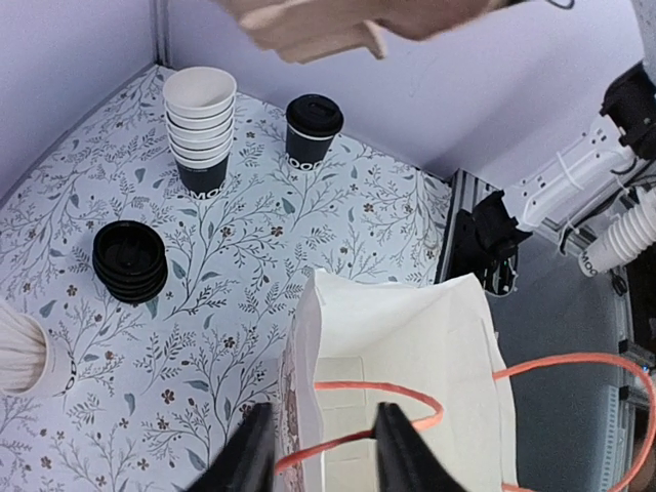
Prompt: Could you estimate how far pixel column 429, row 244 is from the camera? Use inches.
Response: 22.5

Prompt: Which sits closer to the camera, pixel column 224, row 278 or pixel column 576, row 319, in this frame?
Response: pixel column 224, row 278

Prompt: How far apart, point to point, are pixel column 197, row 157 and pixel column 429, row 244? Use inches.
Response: 15.3

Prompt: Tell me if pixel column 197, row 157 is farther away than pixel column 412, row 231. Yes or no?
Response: No

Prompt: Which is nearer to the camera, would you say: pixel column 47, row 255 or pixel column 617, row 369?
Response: pixel column 47, row 255

